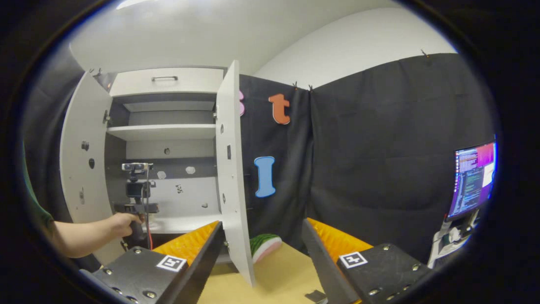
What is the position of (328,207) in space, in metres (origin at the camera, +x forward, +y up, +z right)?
(1.107, -0.489, 0.469)

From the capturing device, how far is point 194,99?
62.0 centimetres

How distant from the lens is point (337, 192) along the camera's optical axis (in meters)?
1.07

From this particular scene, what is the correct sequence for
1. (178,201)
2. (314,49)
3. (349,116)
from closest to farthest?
(178,201) → (349,116) → (314,49)

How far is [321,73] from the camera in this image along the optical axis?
142.1 centimetres

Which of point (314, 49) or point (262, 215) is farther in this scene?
point (314, 49)

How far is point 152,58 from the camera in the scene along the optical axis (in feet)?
4.90

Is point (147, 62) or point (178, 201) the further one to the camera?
point (147, 62)

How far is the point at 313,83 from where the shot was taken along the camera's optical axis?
1507 millimetres

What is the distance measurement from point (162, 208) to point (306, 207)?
3.597 ft

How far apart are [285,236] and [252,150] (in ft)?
2.72

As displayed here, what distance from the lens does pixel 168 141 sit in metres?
0.71

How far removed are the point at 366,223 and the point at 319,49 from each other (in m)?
2.06

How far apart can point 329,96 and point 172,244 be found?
4.643 ft

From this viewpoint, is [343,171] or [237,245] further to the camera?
[343,171]

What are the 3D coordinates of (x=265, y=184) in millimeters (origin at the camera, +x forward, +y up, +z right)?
(1064, -250, -27)

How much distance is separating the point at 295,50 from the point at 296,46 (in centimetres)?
9.0

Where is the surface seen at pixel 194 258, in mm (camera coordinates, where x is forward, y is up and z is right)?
(72, -79, -48)

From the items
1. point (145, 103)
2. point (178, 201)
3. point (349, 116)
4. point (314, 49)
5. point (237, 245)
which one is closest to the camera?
point (237, 245)

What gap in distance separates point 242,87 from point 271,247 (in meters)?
1.22

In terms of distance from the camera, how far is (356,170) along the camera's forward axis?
981 millimetres

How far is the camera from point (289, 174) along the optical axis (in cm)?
116.1

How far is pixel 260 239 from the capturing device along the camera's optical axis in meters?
0.78
